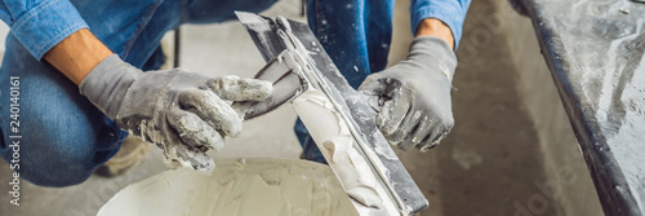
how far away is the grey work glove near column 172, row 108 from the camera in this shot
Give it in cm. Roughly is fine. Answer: 96
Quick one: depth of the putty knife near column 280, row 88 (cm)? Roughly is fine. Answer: 98
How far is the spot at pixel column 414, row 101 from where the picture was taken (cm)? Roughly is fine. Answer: 103
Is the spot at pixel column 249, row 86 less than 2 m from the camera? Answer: yes
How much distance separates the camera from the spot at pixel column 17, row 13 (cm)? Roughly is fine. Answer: 104
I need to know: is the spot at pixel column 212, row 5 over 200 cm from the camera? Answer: no
